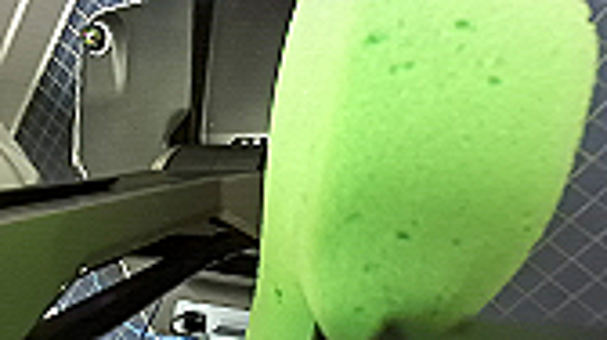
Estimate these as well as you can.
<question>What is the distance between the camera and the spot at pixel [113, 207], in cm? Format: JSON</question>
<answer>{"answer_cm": 14.8}</answer>
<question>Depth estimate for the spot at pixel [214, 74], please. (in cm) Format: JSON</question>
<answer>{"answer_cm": 50.3}</answer>
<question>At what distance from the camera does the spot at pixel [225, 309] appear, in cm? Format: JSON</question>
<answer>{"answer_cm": 44.0}</answer>
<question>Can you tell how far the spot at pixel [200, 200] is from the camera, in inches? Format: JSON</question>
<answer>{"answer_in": 8.3}</answer>
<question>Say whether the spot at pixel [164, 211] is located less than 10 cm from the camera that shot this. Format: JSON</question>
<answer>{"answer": false}</answer>
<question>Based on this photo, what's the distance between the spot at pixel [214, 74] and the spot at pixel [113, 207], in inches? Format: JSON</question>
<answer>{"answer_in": 15.6}</answer>
